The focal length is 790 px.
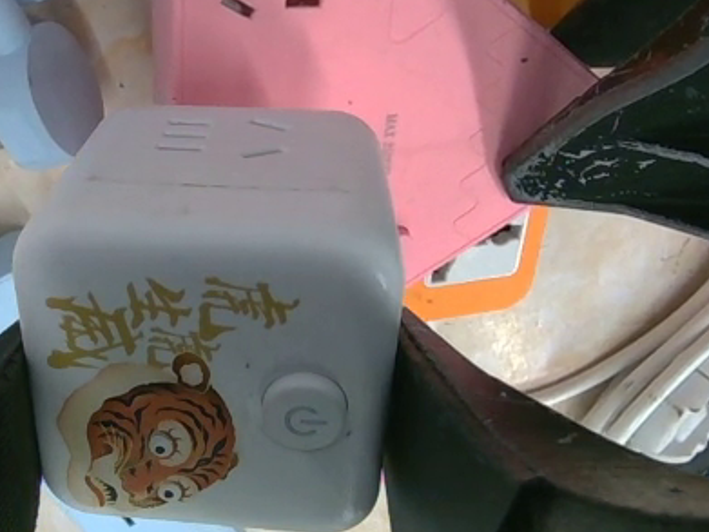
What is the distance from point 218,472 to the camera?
0.401 feet

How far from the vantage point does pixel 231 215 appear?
11.1cm

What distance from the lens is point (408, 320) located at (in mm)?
141

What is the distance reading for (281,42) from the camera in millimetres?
173

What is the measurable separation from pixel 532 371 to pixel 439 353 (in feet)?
0.79

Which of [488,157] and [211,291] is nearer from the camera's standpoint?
[211,291]

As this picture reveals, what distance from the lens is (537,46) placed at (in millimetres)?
191

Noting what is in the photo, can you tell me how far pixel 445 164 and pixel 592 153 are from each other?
1.34 inches

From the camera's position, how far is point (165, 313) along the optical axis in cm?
11.0

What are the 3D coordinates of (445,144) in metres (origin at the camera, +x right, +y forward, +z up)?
(0.021, 0.197, 0.030)

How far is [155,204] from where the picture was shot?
0.11 m

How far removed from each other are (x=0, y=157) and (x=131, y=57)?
0.05 m

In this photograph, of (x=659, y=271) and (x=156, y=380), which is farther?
(x=659, y=271)

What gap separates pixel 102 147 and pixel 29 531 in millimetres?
63

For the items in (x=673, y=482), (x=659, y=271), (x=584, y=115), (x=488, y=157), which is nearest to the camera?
(x=673, y=482)

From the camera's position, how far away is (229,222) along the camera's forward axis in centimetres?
10.9

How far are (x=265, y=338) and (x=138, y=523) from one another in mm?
192

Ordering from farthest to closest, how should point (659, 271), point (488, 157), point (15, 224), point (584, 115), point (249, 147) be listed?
point (659, 271)
point (15, 224)
point (488, 157)
point (584, 115)
point (249, 147)

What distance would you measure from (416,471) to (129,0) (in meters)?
0.15

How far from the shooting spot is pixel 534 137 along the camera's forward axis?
7.75 inches

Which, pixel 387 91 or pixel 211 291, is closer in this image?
pixel 211 291

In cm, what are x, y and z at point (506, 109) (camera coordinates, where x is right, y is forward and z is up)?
(3.6, 19.6, 3.8)

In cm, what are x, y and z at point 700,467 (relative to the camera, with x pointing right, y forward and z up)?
(17.2, 43.8, -10.1)
